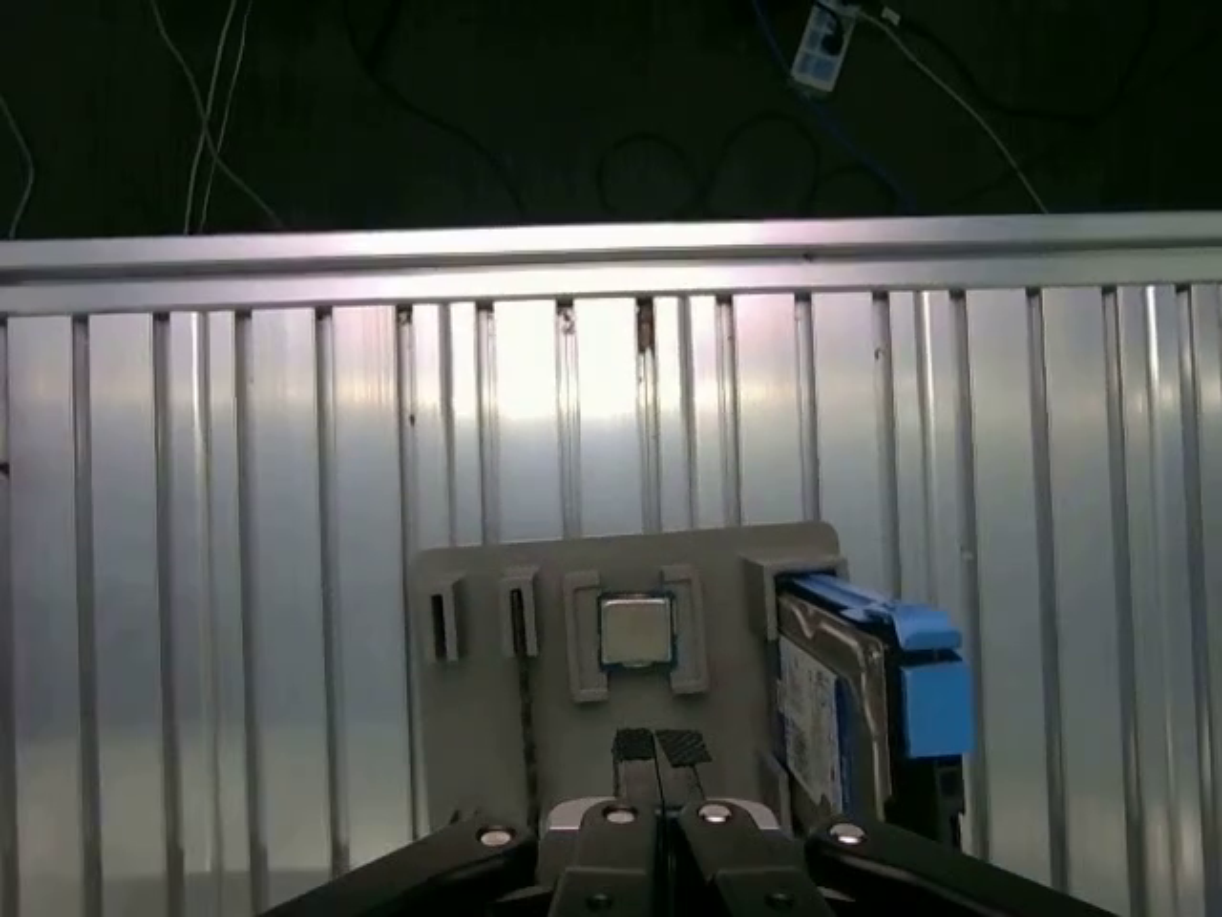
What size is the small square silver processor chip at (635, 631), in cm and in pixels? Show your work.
Physical size ≈ 3.4 cm
Opposite edges: (600, 631), (673, 631)
Apparent size = 673 - 600 = 73 px
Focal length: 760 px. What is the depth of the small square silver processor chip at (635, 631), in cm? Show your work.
Distance = focal length × physical size / apparent size = 760 × 3.4 / 73 = 35.4 cm
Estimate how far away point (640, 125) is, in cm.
121.2
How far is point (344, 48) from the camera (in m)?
1.200
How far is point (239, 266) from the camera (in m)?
0.373
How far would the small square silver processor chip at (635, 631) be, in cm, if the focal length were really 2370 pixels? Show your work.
Distance = focal length × physical size / apparent size = 2370 × 3.4 / 73 = 110.4 cm
